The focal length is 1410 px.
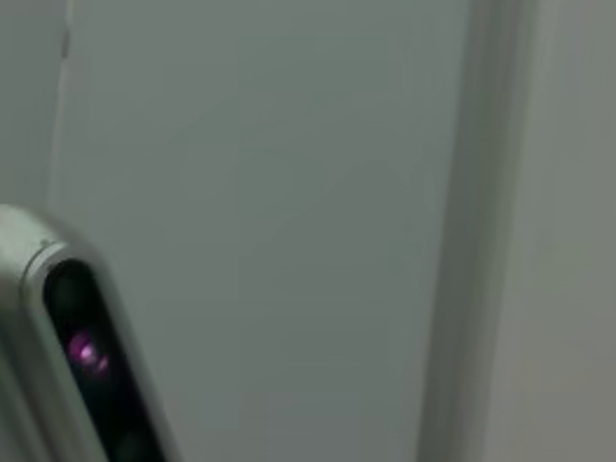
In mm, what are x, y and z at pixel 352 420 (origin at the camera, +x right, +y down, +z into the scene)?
(44, 188, 1407)

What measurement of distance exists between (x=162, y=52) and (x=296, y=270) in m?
0.25

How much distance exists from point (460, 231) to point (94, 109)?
1.229 feet

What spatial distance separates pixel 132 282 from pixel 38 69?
23.3cm

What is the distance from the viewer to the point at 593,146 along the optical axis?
3.494 feet

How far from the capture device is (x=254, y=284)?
1395 mm

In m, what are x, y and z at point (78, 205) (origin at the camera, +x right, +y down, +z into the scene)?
(-0.225, -0.025, 1.380)

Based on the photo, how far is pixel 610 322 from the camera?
3.292ft

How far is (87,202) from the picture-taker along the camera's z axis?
4.528ft

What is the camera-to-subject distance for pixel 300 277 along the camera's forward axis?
4.577 feet

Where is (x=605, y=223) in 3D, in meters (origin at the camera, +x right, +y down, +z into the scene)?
(0.213, -0.005, 1.029)

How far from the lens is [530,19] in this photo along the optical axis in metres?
1.26

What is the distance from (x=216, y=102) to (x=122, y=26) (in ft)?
0.38

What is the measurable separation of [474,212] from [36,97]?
44.8 cm

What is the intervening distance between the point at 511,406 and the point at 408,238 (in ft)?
0.74

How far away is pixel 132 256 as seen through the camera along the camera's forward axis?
4.544ft

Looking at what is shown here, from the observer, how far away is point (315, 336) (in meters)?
1.40

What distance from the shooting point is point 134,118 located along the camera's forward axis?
4.518 ft
